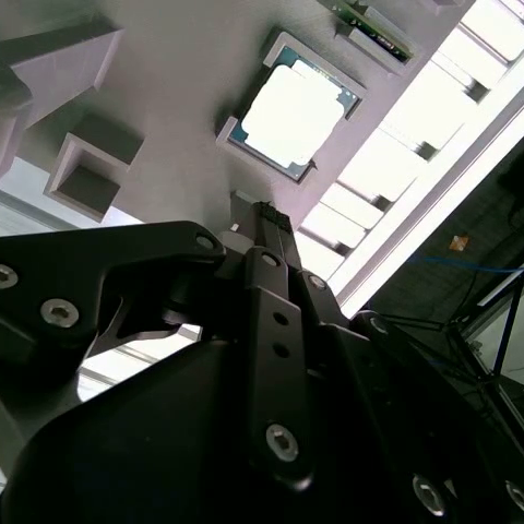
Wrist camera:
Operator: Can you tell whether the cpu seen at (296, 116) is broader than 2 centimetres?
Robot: yes
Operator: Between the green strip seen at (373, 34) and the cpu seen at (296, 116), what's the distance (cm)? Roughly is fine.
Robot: 5 centimetres
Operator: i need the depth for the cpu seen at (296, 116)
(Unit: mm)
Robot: 226 millimetres
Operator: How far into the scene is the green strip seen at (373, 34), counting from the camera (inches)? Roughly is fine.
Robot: 8 inches
